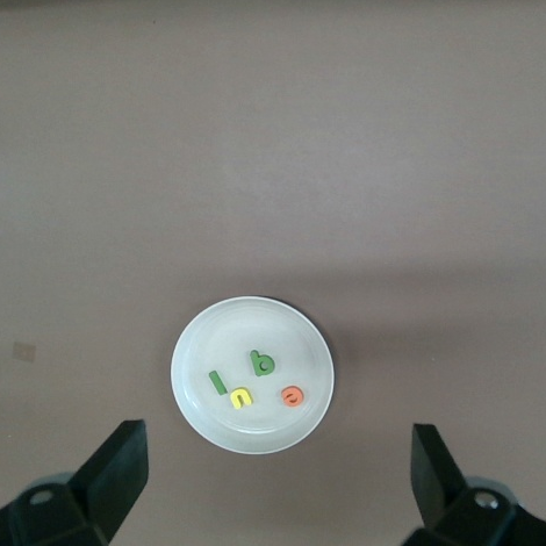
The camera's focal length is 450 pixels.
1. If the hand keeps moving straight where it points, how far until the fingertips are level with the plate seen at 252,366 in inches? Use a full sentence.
Along where the gripper points, the separation between its tips and the plate seen at 252,366 is 15.3in.
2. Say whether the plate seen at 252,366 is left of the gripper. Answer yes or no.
yes
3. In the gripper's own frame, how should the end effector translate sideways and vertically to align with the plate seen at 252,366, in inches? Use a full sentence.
Aligning the claw with the plate seen at 252,366 in the gripper's own frame takes 2.4in to the left and 4.2in down.
